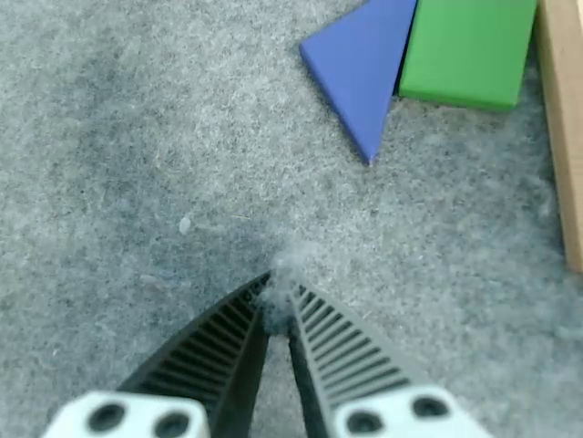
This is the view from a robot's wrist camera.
**How far is the point at (54, 250) away from the blue triangle located at (364, 64)?**
13.2 centimetres.

**What is the depth value of the blue triangle located at (364, 64)?**
13.4 centimetres.

**What's the range from the camera to the point at (54, 250)?**
15.7 centimetres.

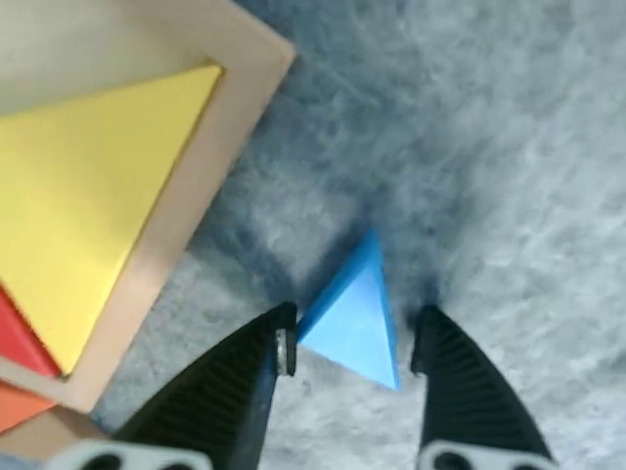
**How far is the point at (323, 399) away from the light blue triangle located at (357, 308)?**
4.6 centimetres.

**What is the depth value of the light blue triangle located at (357, 308)?**
10.4 centimetres.

**What's the range from the camera to the point at (478, 149)?**
9.6 centimetres.

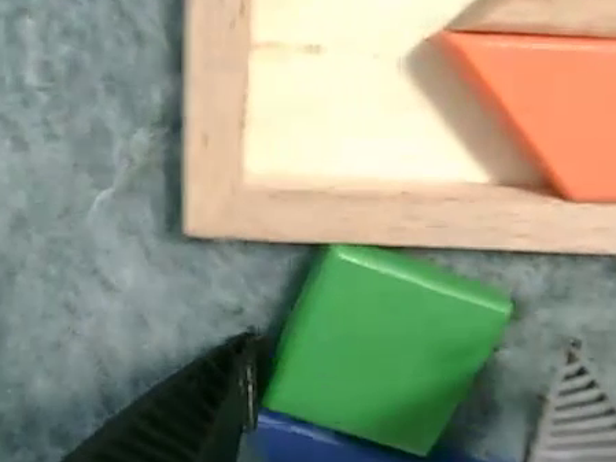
**How far is the green square located at (387, 346) away from the point at (406, 385)?**
0.9 centimetres.

**What is the depth value of the green square located at (387, 346)?**
11.3 centimetres.

**What's the range from the camera to the point at (406, 385)?**
11.6 centimetres.

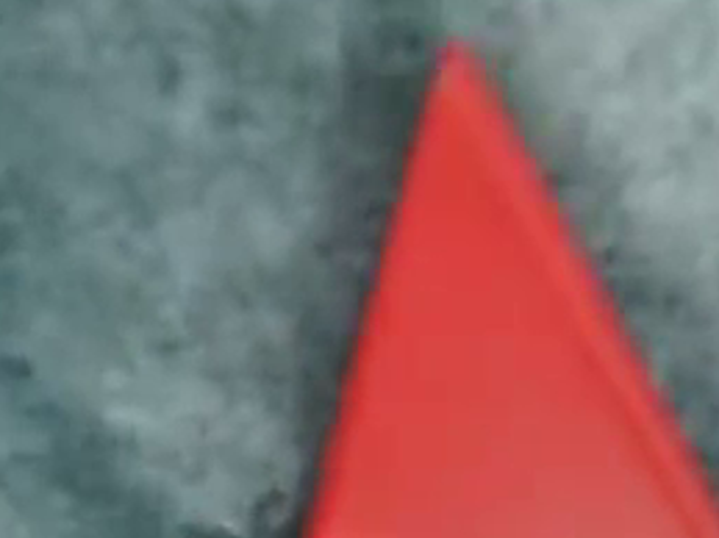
**How far is the point at (248, 201) away from the point at (559, 292)?**
2.5 centimetres.

**What is the depth value of the point at (559, 292)?**
8.8 centimetres.

**What's the range from the camera to the point at (440, 381)?**
9.2 centimetres.

